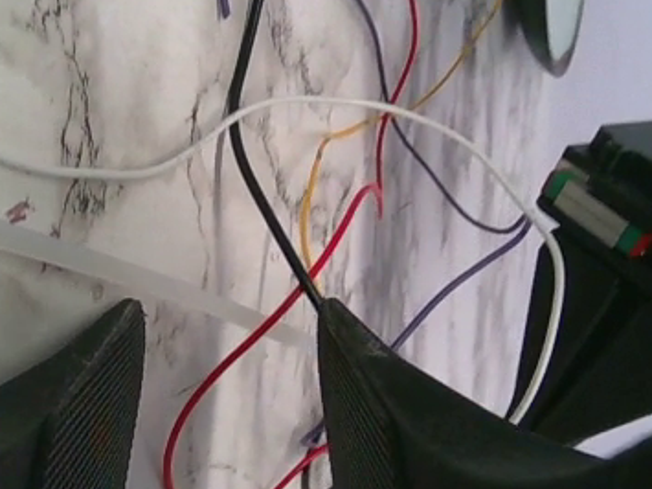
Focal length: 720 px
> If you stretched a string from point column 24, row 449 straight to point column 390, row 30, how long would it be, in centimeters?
Somewhere around 23.6cm.
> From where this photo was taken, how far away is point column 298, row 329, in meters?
I'd say 0.228m.
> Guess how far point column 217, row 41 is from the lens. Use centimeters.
Looks like 17.0cm.
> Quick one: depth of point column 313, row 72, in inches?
I'd say 8.6in.
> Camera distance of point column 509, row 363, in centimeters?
It's 59.7cm away.
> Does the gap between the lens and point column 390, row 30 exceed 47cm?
No.
